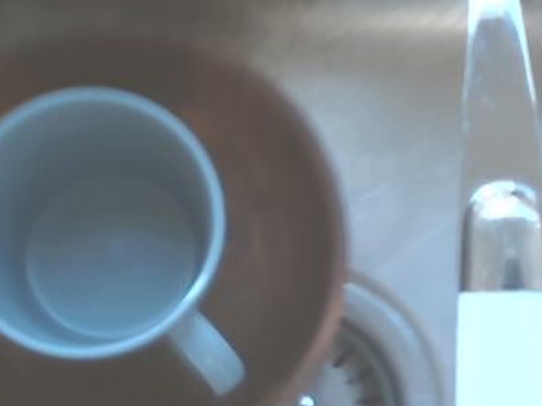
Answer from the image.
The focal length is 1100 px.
Query: what depth is the brown bowl at (256, 180) at
Result: 45.6 cm
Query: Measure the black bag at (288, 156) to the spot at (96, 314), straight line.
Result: The camera can't see the black bag from here.
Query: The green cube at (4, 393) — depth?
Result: I can't see the green cube here.
Query: How far off is the blue-grey mug at (87, 238) from whoever took this picture?
Result: 45.8 cm
